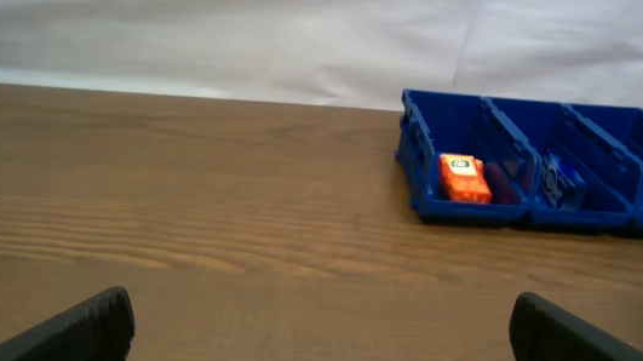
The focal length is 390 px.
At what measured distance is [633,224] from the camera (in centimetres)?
38.1

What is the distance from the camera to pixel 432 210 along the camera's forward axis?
0.369 m

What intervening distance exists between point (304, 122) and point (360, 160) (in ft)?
0.385

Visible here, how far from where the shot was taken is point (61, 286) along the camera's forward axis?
0.290 metres

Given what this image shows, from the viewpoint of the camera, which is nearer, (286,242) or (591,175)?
(286,242)

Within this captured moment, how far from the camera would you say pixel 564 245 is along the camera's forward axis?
0.383 m

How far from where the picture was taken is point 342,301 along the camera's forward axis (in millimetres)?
304

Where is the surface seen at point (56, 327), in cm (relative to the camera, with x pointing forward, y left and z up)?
(7.6, 5.2, -2.9)

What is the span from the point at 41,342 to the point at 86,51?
0.613 m

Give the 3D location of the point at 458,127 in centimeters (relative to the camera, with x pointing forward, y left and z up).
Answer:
(48.8, -17.0, 6.6)

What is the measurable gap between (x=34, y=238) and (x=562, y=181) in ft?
1.634

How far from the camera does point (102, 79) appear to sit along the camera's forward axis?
587 mm

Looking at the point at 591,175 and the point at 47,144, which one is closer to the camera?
the point at 591,175

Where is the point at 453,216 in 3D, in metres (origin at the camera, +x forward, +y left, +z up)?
(0.376, -0.125, -0.034)

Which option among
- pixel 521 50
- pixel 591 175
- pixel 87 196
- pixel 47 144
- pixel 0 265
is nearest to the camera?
pixel 0 265

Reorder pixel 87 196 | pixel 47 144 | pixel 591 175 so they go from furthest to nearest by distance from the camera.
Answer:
pixel 47 144, pixel 591 175, pixel 87 196

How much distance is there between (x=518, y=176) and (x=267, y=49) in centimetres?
37.7

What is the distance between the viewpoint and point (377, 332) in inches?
11.19

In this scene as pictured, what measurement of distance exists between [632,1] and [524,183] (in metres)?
0.375

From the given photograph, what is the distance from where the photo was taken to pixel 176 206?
37.9 centimetres

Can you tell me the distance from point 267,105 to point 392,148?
20.7 centimetres

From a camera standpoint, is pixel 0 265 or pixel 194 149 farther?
pixel 194 149

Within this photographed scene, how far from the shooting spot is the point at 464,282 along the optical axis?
0.330m
